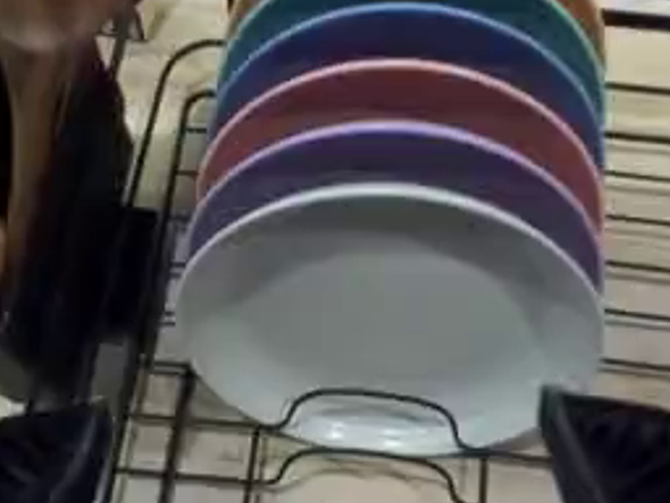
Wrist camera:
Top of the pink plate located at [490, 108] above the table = 16.6 centimeters.
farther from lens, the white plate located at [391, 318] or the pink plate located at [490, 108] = The white plate.
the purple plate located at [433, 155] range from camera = 33.9 centimeters.
